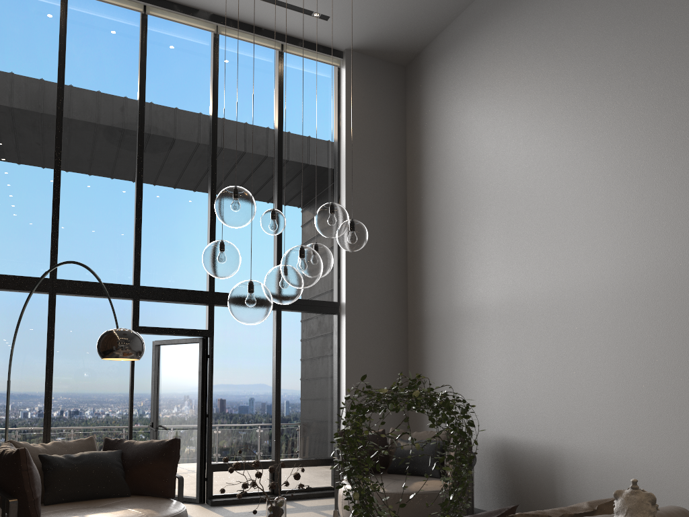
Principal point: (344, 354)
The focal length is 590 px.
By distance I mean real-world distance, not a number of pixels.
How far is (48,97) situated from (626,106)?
19.5ft

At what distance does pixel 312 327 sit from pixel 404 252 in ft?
5.53

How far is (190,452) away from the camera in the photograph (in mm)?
7095

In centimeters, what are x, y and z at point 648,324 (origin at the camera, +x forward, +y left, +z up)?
(479, -248, 25)

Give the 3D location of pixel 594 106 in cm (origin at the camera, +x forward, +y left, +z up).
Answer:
(537, -228, 226)

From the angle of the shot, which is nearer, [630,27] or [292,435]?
[630,27]

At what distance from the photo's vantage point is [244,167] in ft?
24.6

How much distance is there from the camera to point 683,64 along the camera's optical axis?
15.1ft

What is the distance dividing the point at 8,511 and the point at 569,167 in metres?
5.46

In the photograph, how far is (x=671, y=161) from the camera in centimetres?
467

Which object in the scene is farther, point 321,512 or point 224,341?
point 224,341

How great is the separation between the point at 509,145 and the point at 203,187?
3.63 m

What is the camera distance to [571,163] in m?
5.58

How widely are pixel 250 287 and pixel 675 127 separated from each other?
377 cm

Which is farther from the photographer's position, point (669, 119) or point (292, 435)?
point (292, 435)

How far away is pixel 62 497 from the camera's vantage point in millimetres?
4534

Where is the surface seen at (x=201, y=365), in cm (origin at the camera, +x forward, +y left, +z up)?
(704, 171, -14)

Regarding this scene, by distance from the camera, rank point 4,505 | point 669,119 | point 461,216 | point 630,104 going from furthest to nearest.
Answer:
1. point 461,216
2. point 630,104
3. point 669,119
4. point 4,505

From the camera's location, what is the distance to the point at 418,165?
26.2 ft

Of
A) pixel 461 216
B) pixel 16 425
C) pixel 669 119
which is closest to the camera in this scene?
pixel 669 119

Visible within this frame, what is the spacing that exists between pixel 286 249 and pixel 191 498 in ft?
10.9

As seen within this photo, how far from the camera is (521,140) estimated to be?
6203 mm

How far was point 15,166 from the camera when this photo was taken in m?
6.35
